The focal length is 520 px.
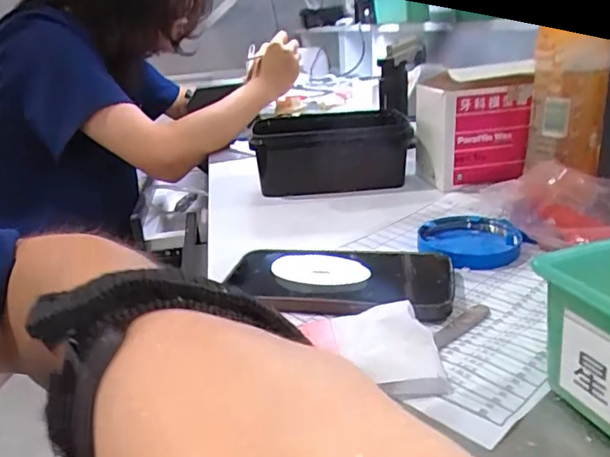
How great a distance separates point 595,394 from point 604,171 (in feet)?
0.984

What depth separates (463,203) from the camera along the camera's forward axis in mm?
534

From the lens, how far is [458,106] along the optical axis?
0.537 m

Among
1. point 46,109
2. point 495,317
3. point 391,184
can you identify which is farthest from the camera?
point 46,109

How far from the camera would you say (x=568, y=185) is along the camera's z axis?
441 millimetres

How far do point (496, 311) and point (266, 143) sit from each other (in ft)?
1.067

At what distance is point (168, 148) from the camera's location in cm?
85.7

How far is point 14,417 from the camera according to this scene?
118.6 cm

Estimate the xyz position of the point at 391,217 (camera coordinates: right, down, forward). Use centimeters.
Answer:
(8.5, -1.1, 51.5)

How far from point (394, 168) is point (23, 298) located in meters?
0.446

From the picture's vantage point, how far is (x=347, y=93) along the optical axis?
1.264m

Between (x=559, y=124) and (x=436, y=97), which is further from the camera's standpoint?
(x=436, y=97)

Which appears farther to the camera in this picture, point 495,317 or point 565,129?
point 565,129

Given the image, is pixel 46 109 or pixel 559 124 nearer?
pixel 559 124

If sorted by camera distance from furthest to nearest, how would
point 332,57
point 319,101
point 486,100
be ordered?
point 332,57, point 319,101, point 486,100

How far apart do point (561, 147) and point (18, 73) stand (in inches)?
27.67

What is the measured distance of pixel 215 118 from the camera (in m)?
0.880

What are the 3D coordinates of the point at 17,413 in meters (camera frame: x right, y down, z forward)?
(-0.666, 0.428, 1.185)

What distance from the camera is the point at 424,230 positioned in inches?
17.70

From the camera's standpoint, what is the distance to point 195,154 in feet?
2.912

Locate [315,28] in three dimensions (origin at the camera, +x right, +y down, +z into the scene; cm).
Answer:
(4.1, -77.9, 203.5)

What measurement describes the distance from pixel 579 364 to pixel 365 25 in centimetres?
122.8

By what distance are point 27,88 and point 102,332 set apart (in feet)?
2.569
